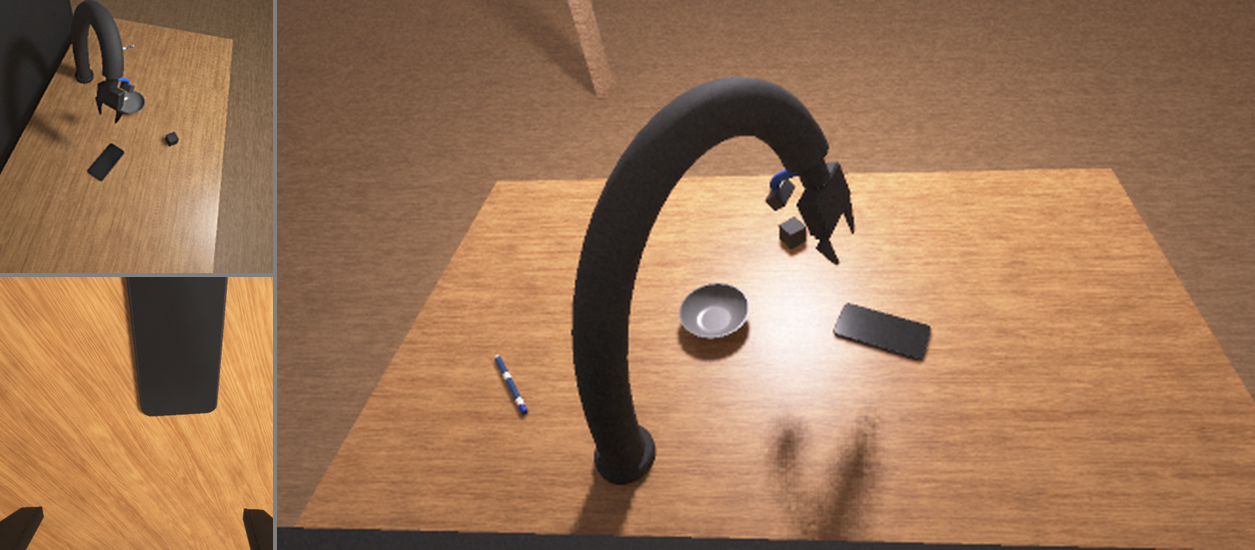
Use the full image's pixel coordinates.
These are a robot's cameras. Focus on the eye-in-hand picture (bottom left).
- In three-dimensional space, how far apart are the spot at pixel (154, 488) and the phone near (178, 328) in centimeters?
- Roughly 23.6 cm.
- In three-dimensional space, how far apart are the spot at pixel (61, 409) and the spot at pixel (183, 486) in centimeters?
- Roughly 18.9 cm.
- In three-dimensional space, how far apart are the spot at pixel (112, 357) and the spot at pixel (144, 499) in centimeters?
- Roughly 22.7 cm.
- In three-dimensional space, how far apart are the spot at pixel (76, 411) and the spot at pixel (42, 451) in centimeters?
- Roughly 7.4 cm.
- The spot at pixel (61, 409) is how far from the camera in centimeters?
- Roughly 35.8 cm.
